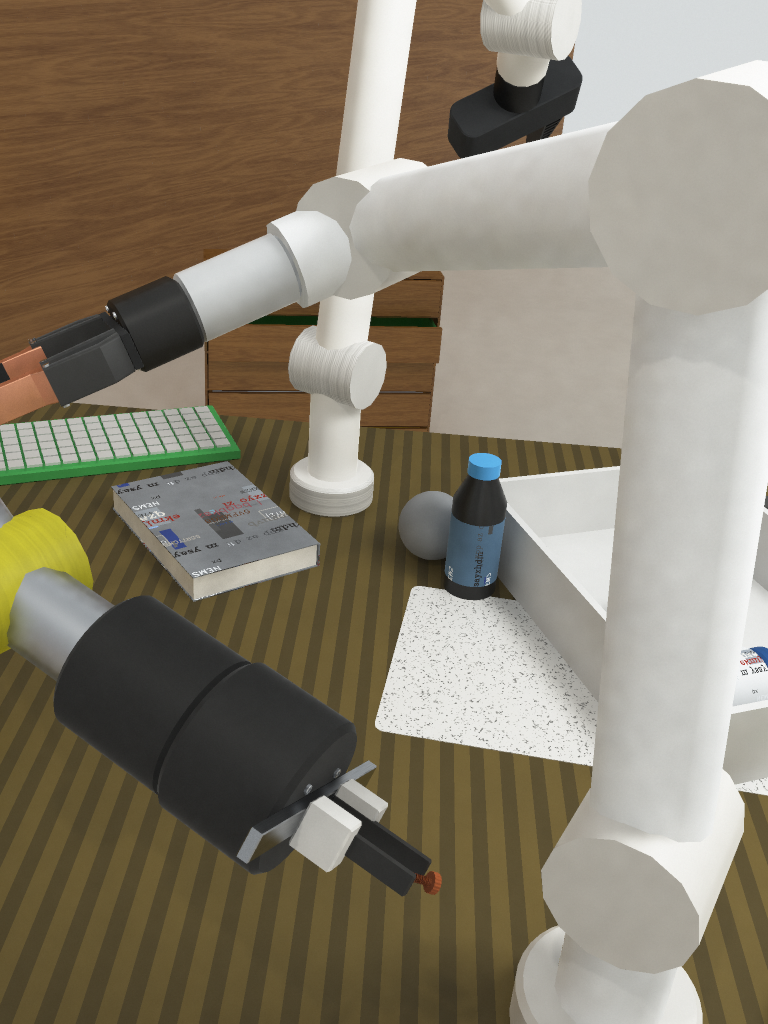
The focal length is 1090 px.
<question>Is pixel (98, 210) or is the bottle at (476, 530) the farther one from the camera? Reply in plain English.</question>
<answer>I'd go with pixel (98, 210).</answer>
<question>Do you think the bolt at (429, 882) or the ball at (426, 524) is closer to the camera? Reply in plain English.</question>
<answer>That's the bolt.</answer>
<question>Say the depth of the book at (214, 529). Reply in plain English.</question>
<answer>Its depth is about 41.9 in.</answer>
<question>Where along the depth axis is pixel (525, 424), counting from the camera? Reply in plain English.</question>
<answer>About 128.0 in from the camera.</answer>
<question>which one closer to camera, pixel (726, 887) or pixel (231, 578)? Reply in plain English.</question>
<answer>pixel (726, 887)</answer>
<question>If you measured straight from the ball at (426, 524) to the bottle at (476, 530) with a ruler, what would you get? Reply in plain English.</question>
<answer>I'd say 2.8 in.</answer>
